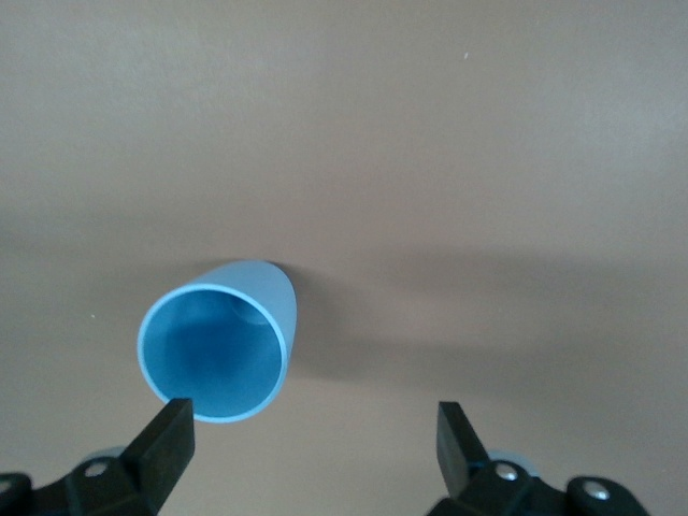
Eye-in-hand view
| measured depth of pixel 426,325 | 32.1 cm |
| pixel 62,337 depth (from camera) | 33.2 cm |
| larger camera distance pixel 216,412 or pixel 186,223 | pixel 186,223 |
| camera depth of pixel 169,438 | 12.8 cm |
